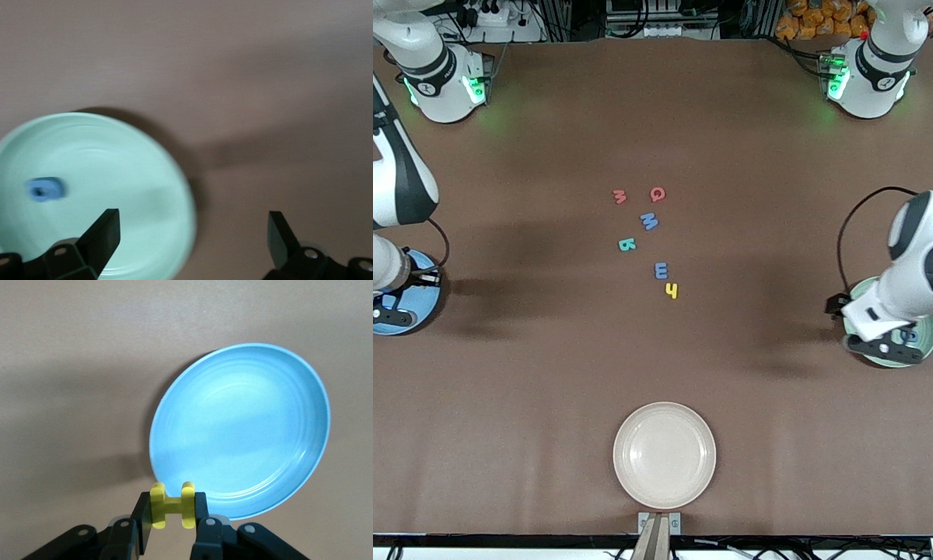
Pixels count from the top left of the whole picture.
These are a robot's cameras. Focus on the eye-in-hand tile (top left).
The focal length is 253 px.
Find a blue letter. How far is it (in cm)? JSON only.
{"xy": [45, 189], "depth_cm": 24.7}
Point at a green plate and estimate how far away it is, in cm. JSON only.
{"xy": [130, 183], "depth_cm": 24.9}
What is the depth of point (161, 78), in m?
0.233
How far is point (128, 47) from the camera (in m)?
0.228
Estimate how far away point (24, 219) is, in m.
0.256
